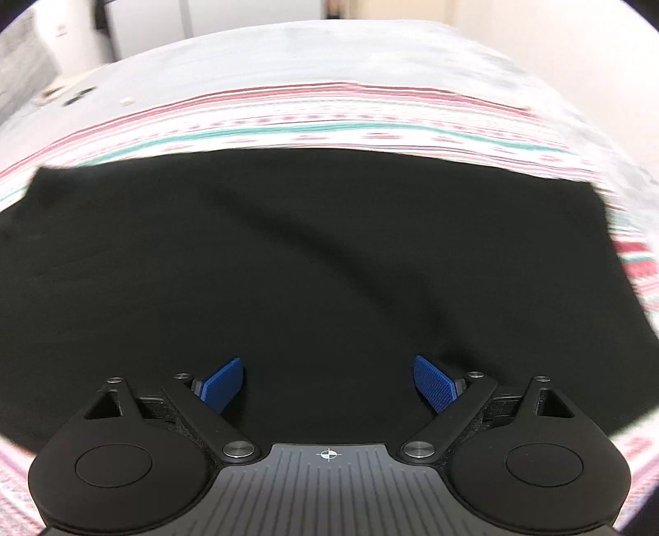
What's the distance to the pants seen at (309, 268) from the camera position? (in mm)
Depth: 182 mm.
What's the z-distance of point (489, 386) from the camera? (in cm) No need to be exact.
The depth is 8 cm.
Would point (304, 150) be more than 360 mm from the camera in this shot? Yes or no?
No
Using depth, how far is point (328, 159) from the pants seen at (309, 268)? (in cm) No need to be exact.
Roughly 11 cm.
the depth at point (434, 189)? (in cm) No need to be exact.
The depth is 22 cm.
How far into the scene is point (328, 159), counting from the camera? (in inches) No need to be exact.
The camera is 10 in from point (328, 159).
